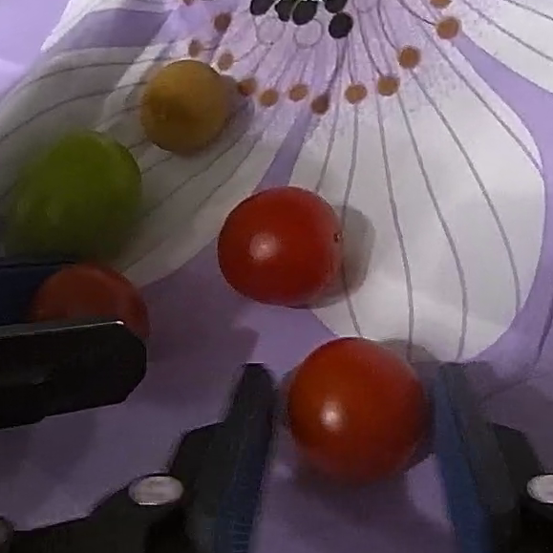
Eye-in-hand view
<question>With x increasing to the right across the image, is the x-coordinate of the green fruit at <76, 200> less than that of the brighter red tomato at <357, 411>?</question>
<answer>yes</answer>
<question>If the frame were rotated by two half-turns, where would the brighter red tomato at <357, 411> sit relative to the green fruit at <76, 200>, left or right?</question>
<answer>right</answer>
<question>If a level laser beam moves upward across the image from its bottom, which of the green fruit at <76, 200> or the brighter red tomato at <357, 411> does it cross first?</question>
<answer>the brighter red tomato</answer>
